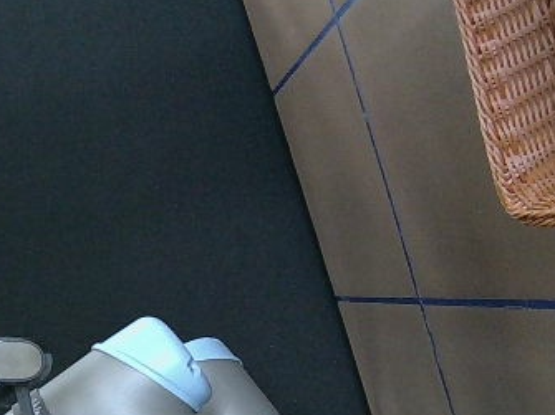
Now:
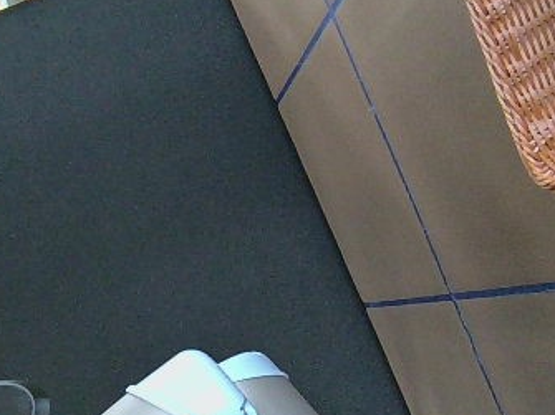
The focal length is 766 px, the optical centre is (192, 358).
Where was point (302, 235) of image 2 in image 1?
[283, 225]
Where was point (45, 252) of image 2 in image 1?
[33, 214]
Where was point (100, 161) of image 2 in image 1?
[95, 131]
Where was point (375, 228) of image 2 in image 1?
[354, 227]
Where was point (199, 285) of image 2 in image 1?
[180, 262]
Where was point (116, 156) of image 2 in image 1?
[112, 127]
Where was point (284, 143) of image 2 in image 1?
[275, 133]
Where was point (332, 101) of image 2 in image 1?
[326, 101]
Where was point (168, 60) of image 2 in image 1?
[171, 39]
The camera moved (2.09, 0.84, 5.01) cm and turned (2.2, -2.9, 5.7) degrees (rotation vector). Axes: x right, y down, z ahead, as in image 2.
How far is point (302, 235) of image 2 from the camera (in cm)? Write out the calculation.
Match in image 1: (283, 225)
Lens distortion: small
With the camera's turn undone = (283, 225) rotated by (-2.2, 2.9, -5.7) degrees = (310, 244)
Parallax in y = 244 - 235 = 9 px, too small to triangulate
Estimated depth: about 141.4 cm
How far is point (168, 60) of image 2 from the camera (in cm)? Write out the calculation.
Match in image 1: (171, 39)
Lens distortion: small
With the camera's turn undone = (171, 39) rotated by (-2.2, 2.9, -5.7) degrees = (180, 75)
Parallax in y = 75 - 60 = 15 px
Pixels from centre = 75 - 358 = -283 px
Depth = (focal length * move down - pixels from centre * move ahead) / parallax = (766 * 0.84 - (-283) * 5.01) / 15 = (643.44 - (-1417.83)) / 15 = 2061.27 / 15 = 137.4 cm
